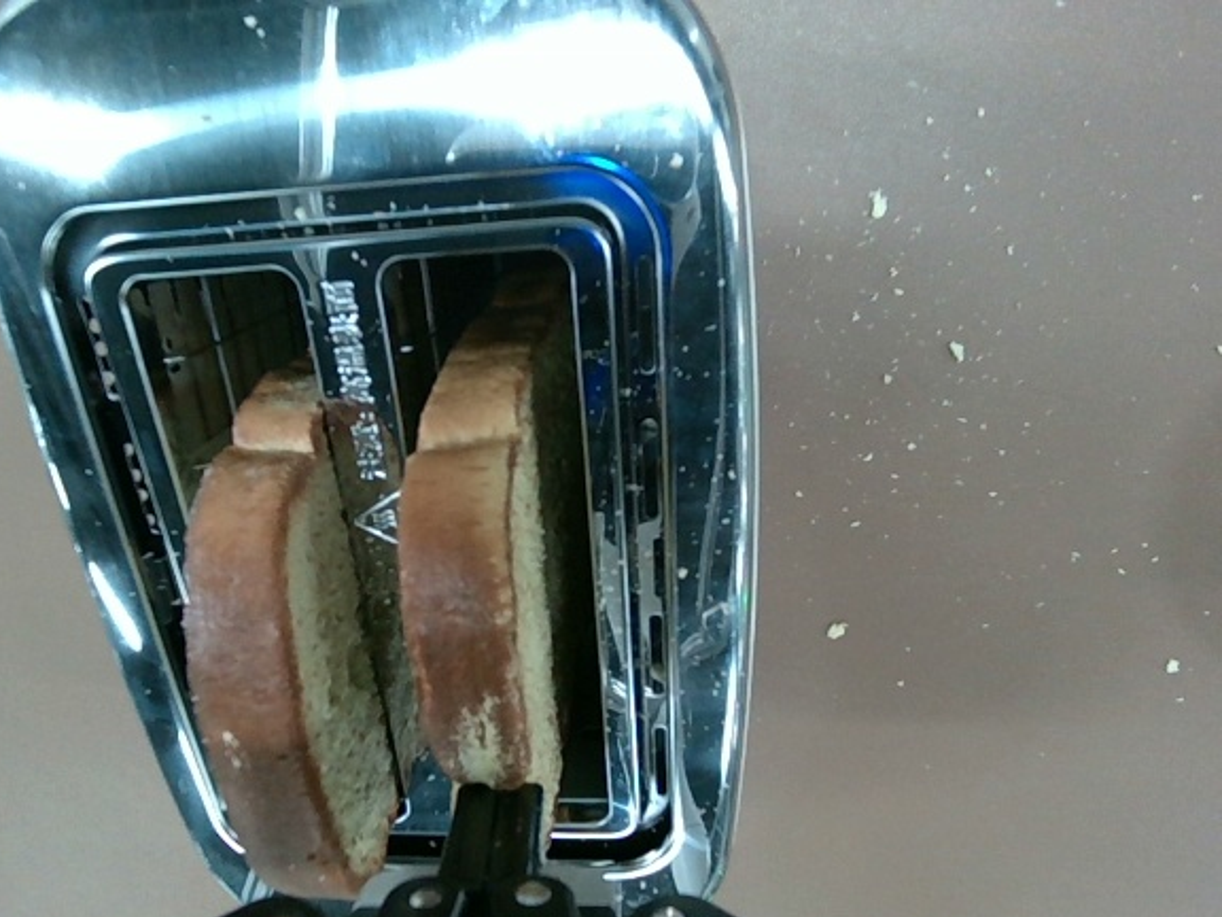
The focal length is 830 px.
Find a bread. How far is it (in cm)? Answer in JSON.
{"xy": [276, 652], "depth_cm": 13.6}
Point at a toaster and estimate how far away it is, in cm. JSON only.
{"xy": [219, 192], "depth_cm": 14.4}
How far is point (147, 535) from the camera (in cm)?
18.1
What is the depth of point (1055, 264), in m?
0.30
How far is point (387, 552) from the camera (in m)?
0.17
